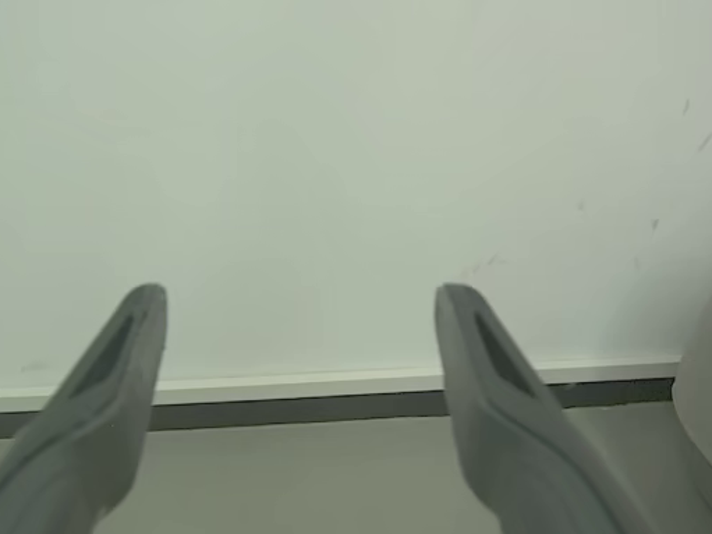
depth of point column 240, row 215: 69.6 cm
nearer of point column 365, row 282 and point column 14, row 84: Point column 14, row 84
point column 414, row 60 observed depth: 64.8 cm
true distance point column 240, row 215 to point column 195, row 166: 6.9 cm
estimated 3D distance, point column 116, row 108 to point column 365, row 282: 31.8 cm
point column 195, row 166 observed depth: 66.3 cm
nearest to cam (point column 116, row 108|point column 284, row 339): Point column 116, row 108
dist point column 14, row 84 to point column 284, row 339: 38.6 cm
